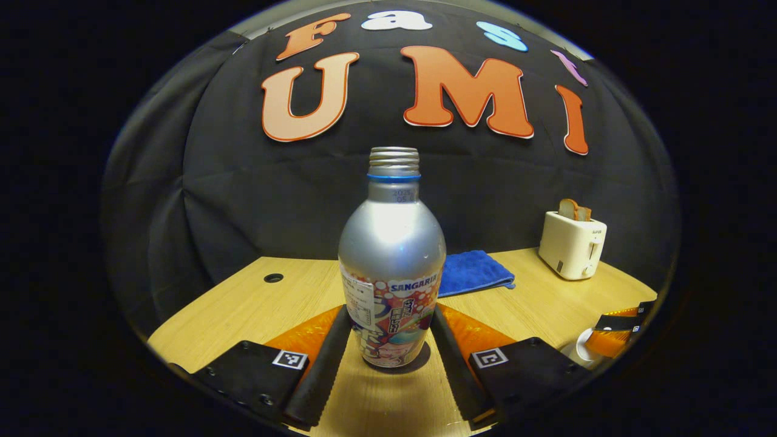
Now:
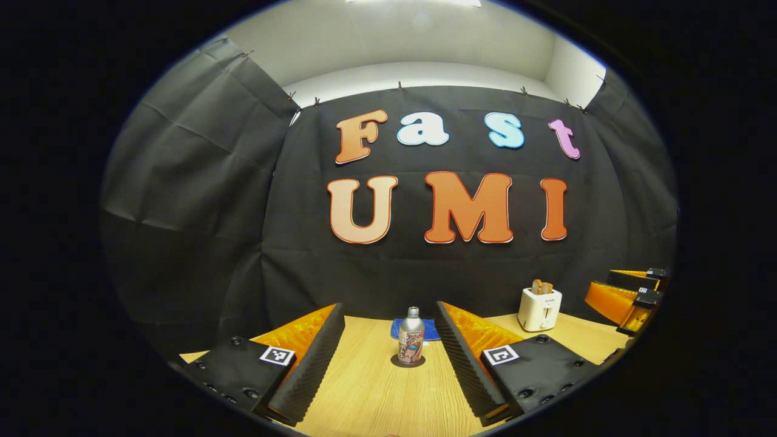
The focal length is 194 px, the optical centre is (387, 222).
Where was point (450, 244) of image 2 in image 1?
[445, 128]
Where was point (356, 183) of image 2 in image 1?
[298, 70]
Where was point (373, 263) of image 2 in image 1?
[322, 166]
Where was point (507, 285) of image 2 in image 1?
[525, 203]
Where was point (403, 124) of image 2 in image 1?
[370, 18]
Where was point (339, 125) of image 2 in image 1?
[288, 34]
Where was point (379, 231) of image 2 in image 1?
[329, 116]
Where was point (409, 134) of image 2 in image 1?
[378, 23]
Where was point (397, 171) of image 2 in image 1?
[358, 49]
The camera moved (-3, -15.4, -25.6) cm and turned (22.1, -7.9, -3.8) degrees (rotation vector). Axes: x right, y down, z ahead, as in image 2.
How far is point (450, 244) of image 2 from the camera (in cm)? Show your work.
Match in image 1: (445, 128)
Lens distortion: too large to triangulate
Depth ≈ 65.8 cm
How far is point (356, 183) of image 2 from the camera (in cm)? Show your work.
Match in image 1: (298, 70)
Lens distortion: too large to triangulate
Depth ≈ 78.3 cm
